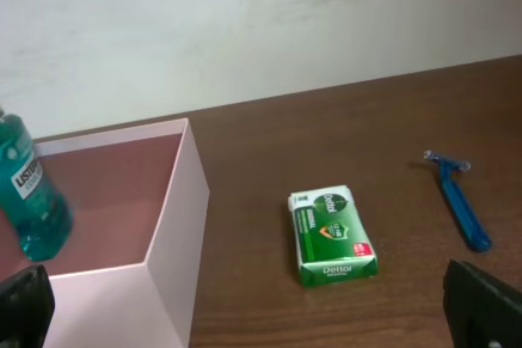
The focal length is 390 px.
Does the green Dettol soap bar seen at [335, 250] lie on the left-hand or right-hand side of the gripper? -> Right.
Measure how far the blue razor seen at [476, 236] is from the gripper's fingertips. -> About 0.276m.
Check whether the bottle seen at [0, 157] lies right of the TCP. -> Nope.
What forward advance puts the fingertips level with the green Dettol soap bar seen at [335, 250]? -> About 0.159m.
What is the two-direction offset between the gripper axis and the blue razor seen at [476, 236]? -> 0.183m to the right, then 0.117m down.
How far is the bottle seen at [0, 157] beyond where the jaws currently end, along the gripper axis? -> About 0.220m.
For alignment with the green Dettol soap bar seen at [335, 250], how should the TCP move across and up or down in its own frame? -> 0.072m to the right, then 0.122m down.
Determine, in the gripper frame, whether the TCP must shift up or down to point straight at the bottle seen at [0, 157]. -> Down.
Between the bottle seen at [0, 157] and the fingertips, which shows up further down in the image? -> The fingertips.
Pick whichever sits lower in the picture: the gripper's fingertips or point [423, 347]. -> Point [423, 347].
